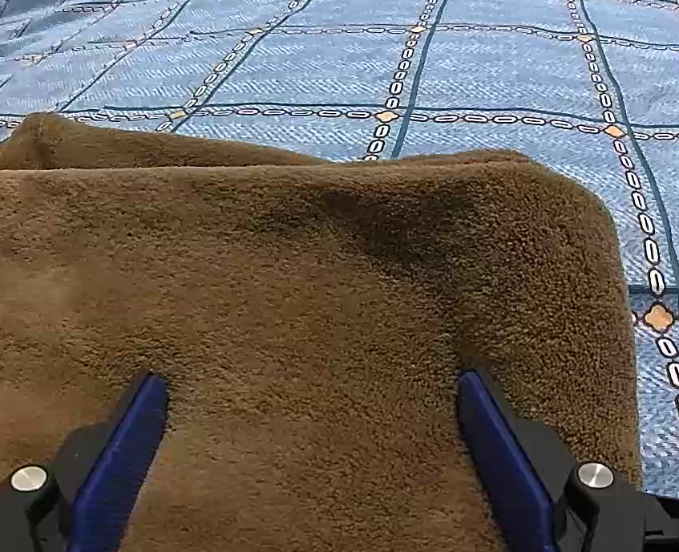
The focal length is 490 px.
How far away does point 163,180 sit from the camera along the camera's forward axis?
153mm

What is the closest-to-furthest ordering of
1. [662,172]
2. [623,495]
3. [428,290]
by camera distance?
[623,495]
[428,290]
[662,172]

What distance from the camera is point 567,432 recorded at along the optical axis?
0.101 m

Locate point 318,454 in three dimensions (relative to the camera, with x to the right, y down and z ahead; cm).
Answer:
(-0.4, 4.1, 10.9)

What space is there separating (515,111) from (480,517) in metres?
0.228

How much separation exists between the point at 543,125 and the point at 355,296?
0.593ft

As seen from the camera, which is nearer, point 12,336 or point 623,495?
point 623,495

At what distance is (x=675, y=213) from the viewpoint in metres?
0.190

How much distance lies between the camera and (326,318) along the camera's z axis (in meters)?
0.129

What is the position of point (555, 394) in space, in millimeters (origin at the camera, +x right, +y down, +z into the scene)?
(51, 28, 106)

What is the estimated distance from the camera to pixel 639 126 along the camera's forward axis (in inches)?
9.39

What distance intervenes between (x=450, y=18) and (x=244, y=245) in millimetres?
313

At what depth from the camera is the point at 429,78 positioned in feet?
0.951

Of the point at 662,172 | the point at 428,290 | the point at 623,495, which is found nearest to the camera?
the point at 623,495

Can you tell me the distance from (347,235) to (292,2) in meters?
0.375

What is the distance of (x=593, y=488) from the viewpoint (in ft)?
0.232

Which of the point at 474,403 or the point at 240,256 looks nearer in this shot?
the point at 474,403

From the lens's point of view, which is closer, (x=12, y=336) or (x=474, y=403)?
(x=474, y=403)

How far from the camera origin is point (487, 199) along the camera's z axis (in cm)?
12.9

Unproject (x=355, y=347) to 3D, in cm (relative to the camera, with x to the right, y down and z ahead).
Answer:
(0.4, 1.8, 12.4)

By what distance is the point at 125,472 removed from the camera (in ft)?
0.286

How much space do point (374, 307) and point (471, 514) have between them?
0.058 m

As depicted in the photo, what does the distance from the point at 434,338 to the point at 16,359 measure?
4.87 inches
